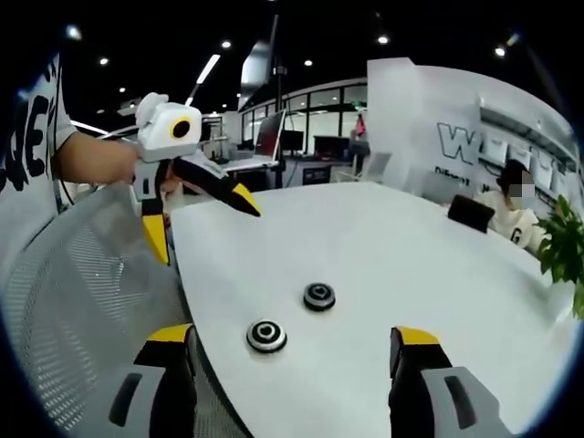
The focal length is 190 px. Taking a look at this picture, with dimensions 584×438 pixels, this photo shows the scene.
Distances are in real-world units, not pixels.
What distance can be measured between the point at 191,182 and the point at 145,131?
94 millimetres

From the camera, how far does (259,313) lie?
23.3cm

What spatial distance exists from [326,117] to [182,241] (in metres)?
3.94

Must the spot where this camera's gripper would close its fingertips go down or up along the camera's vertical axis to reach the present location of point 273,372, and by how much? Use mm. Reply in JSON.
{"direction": "down", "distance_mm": 82}

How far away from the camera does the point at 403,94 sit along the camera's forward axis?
178.5 centimetres

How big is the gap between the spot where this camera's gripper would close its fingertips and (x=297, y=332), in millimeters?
102

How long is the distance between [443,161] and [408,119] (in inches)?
28.09

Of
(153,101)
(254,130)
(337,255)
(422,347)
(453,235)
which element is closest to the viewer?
(422,347)

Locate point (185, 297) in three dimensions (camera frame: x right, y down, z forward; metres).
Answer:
(-0.162, 0.098, 0.245)

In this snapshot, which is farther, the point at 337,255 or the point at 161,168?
the point at 337,255

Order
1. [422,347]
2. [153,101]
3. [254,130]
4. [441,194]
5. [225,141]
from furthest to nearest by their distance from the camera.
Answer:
1. [254,130]
2. [225,141]
3. [441,194]
4. [153,101]
5. [422,347]

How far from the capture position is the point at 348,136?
3.20 meters

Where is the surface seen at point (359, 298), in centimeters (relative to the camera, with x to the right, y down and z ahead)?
(9.9, 9.9, 26.5)

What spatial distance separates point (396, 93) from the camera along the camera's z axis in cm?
185.1

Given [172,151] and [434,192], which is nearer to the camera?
[172,151]

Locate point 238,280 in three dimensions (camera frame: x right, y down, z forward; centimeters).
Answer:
(-8.7, 7.6, 28.9)

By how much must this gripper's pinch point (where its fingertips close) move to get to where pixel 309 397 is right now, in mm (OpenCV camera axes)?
(11, 96, 9)

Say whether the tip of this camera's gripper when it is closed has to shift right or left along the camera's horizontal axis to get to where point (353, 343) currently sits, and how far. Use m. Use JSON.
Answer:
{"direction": "right", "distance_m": 0.067}

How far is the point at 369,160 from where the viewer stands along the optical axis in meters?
2.42

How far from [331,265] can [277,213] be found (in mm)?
274

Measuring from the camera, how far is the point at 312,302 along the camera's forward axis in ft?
0.77

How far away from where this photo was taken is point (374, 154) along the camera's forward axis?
1.63 metres

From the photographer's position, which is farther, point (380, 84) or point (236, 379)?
point (380, 84)

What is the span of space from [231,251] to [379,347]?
0.30m

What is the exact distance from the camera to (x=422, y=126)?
1.80 meters

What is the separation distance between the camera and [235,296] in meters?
0.26

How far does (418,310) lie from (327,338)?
155 millimetres
